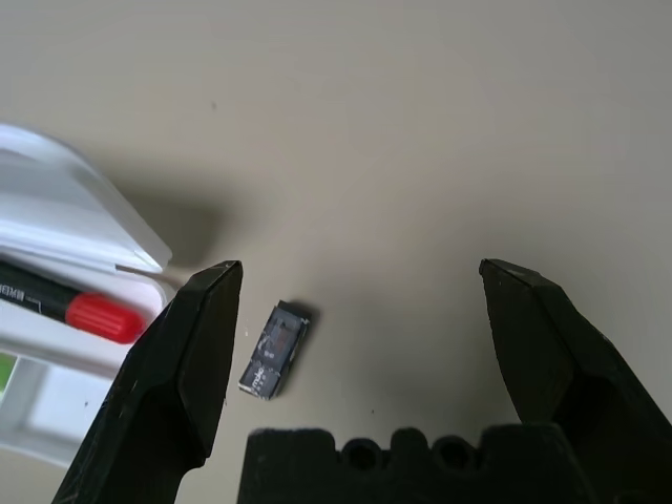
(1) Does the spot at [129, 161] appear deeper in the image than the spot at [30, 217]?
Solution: yep
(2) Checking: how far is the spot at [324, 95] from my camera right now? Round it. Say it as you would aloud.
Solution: nine inches
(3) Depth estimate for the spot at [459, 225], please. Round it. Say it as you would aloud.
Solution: eight inches
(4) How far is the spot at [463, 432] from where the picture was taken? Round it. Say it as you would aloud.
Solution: seven inches
